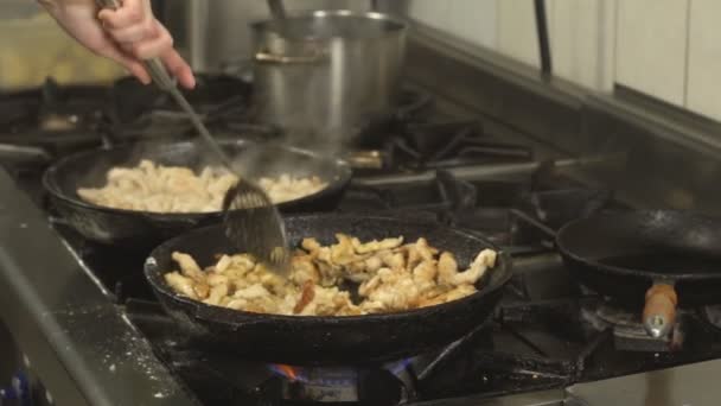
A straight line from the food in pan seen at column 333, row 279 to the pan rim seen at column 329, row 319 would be 0.25 m long.
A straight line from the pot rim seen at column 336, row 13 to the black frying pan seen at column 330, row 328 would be 1.06 m long.
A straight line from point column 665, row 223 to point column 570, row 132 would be 0.44 m long.
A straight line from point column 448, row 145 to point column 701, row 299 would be 0.68 m long.
